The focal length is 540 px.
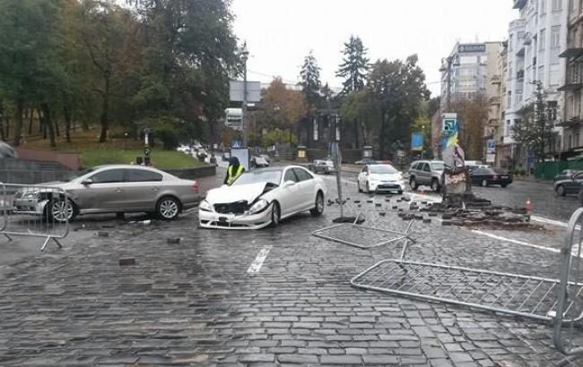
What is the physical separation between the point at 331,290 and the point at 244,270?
1.70 metres

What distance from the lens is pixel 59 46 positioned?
45.2m

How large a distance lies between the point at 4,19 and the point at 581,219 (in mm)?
40800

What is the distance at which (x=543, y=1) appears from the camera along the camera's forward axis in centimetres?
5559

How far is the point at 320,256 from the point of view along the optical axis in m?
9.05

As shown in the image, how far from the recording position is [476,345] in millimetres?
4738

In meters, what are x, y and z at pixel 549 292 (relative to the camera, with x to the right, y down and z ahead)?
(3.07, 1.30, 6.46)

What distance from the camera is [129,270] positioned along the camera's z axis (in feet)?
26.1

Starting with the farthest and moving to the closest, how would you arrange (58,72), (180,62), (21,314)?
(180,62), (58,72), (21,314)

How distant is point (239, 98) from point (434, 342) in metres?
23.8

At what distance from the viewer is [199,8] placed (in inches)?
1929

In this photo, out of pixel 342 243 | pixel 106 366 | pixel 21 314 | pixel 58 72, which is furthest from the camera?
pixel 58 72

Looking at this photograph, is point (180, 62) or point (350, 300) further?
point (180, 62)

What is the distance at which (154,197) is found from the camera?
15391mm

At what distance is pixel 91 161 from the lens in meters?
35.0

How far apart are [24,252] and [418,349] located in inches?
307

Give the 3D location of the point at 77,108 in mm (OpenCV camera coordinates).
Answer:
(-20536, -7190, 52125)

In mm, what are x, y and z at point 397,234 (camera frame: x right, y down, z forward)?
(2164, 1032, 11055)

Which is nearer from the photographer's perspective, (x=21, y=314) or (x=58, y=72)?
(x=21, y=314)

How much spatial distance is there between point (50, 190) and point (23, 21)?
1296 inches

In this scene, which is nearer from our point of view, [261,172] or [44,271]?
[44,271]

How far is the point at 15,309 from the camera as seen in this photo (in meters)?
5.99

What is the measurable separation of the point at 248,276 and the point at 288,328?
2.39 metres
